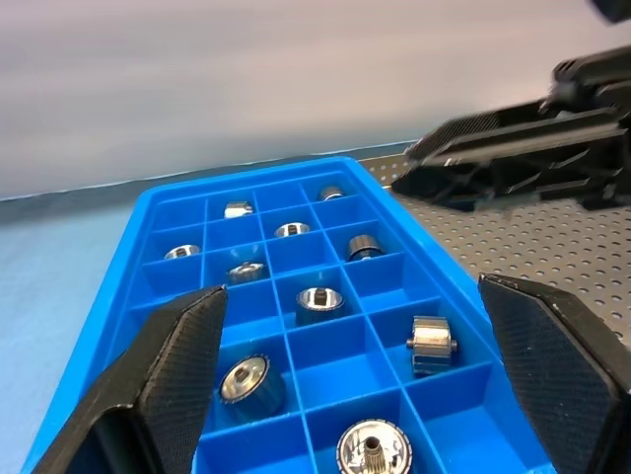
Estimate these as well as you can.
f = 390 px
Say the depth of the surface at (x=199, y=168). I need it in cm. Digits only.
61.4
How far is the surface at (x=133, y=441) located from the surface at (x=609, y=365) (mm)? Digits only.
77
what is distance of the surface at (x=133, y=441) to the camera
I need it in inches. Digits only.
2.4
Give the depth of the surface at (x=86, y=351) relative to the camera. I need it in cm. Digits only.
21.4
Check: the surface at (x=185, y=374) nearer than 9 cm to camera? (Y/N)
Y.
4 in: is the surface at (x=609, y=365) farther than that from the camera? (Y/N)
N.
